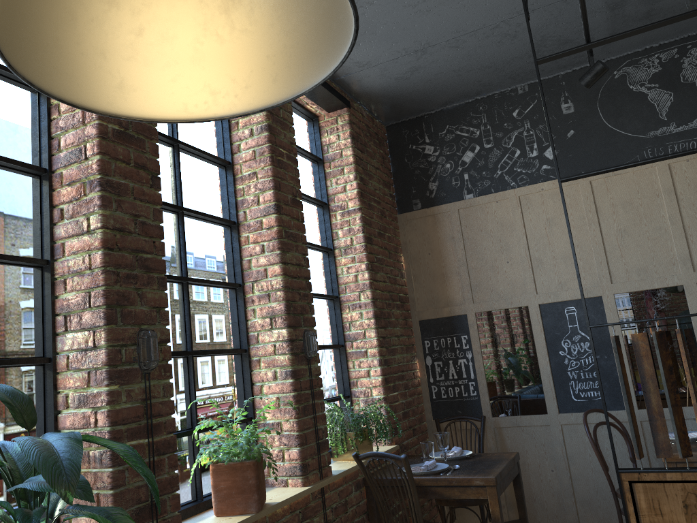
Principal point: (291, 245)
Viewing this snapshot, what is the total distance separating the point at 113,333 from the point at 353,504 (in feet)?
6.40

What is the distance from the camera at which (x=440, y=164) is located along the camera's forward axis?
4845 mm

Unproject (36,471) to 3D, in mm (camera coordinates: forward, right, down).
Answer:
(1708, -725, 642)

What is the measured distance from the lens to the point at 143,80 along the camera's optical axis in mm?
1133

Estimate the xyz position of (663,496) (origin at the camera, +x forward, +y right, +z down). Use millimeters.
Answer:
(2388, 1483, 995)

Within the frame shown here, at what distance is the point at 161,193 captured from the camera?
2.81 m

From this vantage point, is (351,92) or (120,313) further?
(351,92)

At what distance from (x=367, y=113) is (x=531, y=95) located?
1.24 metres

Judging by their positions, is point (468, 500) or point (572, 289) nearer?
point (468, 500)

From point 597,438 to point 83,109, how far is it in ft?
12.4

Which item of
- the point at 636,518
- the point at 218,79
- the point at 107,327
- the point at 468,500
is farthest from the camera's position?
the point at 468,500

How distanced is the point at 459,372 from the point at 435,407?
33 cm

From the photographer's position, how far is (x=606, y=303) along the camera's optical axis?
4.12 meters

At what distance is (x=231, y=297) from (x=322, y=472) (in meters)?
1.00

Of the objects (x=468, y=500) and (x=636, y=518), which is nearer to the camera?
(x=636, y=518)

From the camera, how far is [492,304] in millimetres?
4489

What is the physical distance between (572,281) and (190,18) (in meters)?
3.86

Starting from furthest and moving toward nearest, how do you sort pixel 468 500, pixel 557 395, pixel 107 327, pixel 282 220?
pixel 557 395, pixel 468 500, pixel 282 220, pixel 107 327

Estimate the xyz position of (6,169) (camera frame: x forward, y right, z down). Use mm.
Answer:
(2090, -994, -267)

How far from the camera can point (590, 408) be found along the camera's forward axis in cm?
409

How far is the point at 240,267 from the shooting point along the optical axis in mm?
3195

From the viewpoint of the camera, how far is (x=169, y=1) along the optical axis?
1124mm

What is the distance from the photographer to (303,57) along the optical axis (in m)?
1.08
